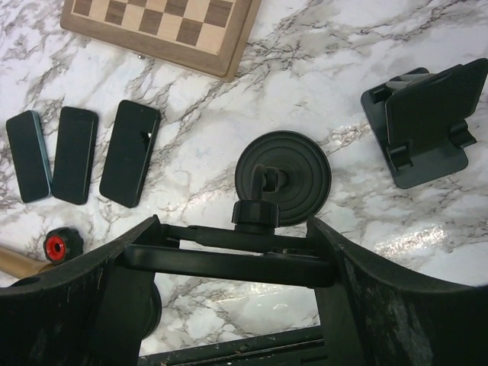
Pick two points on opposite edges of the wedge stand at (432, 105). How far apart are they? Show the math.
Physical span ≈ 11.3 cm
Edges: (419, 68), (457, 171)
Span in pixels = √((457 - 419)² + (171 - 68)²) = 110 px
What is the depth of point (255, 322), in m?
0.382
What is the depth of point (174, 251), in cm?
9.7
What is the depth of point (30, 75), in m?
0.495
